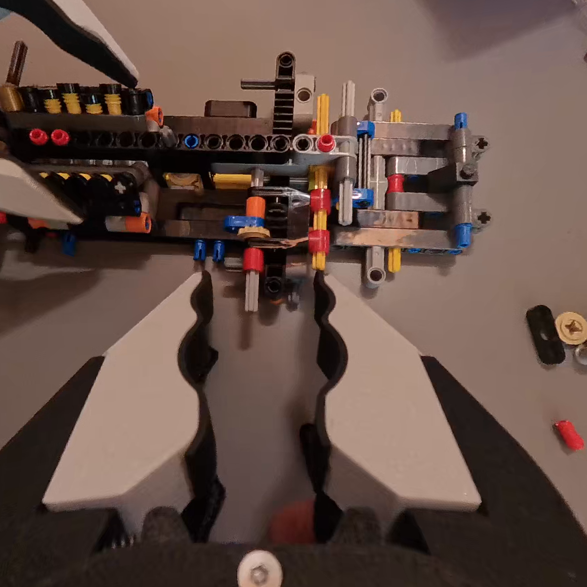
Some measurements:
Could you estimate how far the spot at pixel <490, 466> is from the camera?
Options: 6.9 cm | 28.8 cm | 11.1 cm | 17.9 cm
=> 6.9 cm
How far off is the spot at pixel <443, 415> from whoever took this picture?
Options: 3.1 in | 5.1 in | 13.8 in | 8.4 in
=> 3.1 in
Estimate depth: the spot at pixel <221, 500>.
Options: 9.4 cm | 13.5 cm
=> 13.5 cm
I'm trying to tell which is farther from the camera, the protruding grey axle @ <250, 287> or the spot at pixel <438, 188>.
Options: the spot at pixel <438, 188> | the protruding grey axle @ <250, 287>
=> the spot at pixel <438, 188>
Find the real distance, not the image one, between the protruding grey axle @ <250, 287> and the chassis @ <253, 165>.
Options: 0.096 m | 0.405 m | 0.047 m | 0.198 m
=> 0.047 m
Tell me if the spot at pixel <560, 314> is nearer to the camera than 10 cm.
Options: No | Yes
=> No
